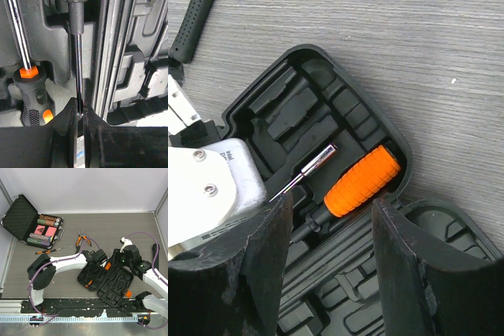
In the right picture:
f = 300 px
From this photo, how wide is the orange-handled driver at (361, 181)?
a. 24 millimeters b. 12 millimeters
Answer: a
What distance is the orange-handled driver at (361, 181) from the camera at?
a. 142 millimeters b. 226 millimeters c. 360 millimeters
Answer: b
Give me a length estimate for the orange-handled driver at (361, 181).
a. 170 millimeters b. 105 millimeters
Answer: b
